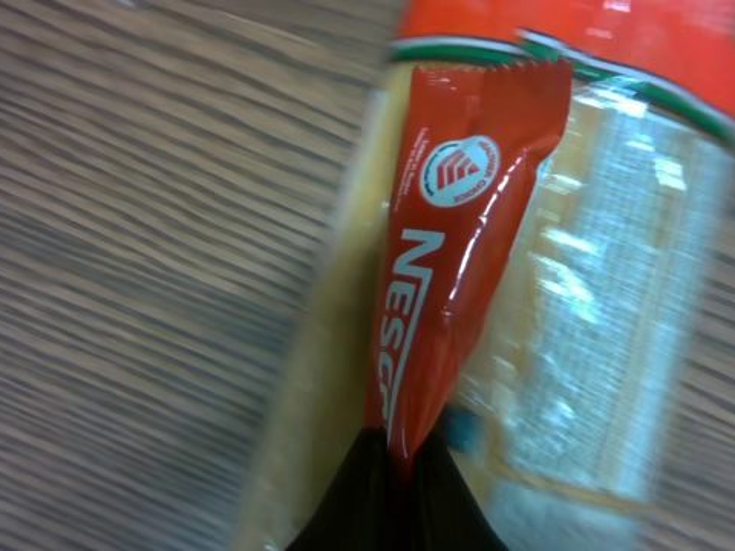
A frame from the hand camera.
Input: Tell me how far into the scene pixel (167, 222) sits, measured from the camera. Use meters. Reply in plain English.
Output: Around 0.136 metres.
Input: camera to pixel (685, 109) distance pls
Use meters. Reply in plain English.
Output: It's 0.094 metres away.
Input: I need to know which is nearer the camera, pixel (473, 72) or pixel (248, 121). Reply in plain English.
Output: I'd say pixel (473, 72).
Input: Which has more distance from the camera: pixel (646, 120) or pixel (58, 495)? Reply in plain English.
Output: My answer is pixel (58, 495).
Input: i need the depth for pixel (507, 123)
Use meters. Reply in plain English.
Output: It's about 0.092 metres away.
